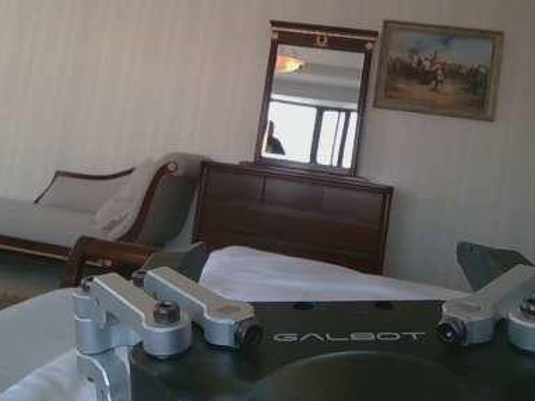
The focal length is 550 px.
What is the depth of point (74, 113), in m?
3.989
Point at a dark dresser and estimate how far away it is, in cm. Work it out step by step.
Pixel: (289, 211)
Endpoints: (198, 199), (387, 229)
Apparent size = √((387 − 198)² + (229 − 199)²) = 191 px
Real size ≈ 114.4 cm
Depth = focal length × real size / apparent size = 550 × 114.4 / 191 = 329.4 cm
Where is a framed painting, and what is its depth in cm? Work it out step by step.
Pixel: (437, 70)
Endpoints: (379, 62), (497, 76)
Apparent size = √((497 − 379)² + (76 − 62)²) = 119 px
Real size ≈ 78.9 cm
Depth = focal length × real size / apparent size = 550 × 78.9 / 119 = 364.7 cm
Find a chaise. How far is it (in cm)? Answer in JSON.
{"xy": [137, 204], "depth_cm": 313.3}
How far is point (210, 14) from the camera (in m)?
3.942
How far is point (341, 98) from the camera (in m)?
3.744
